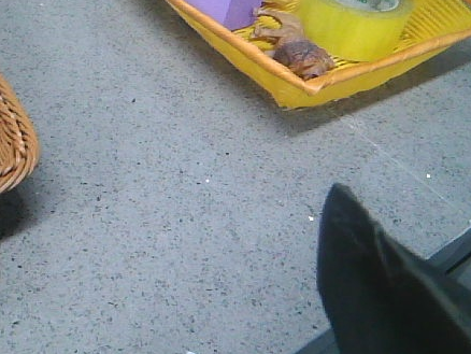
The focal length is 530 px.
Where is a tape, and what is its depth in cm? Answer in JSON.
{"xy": [358, 28], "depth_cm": 51.1}
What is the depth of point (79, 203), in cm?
37.5
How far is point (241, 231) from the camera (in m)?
0.370
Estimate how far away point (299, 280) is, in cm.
34.4
